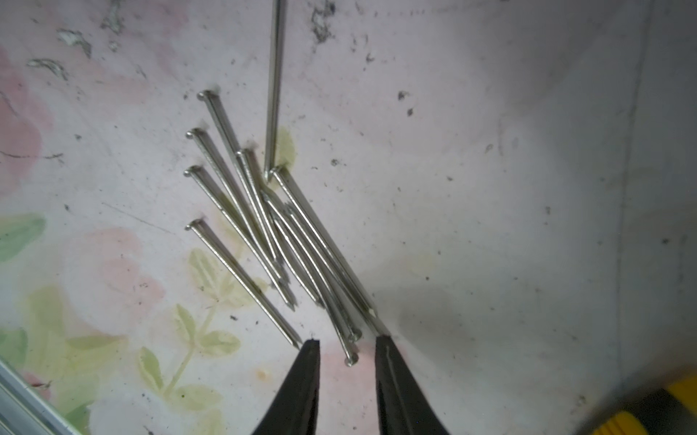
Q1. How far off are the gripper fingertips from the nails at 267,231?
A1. 57mm.

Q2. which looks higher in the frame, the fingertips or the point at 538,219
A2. The point at 538,219.

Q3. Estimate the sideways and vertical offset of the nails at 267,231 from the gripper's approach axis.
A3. Left: 36mm and up: 32mm.

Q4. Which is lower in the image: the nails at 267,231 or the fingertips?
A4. The fingertips.

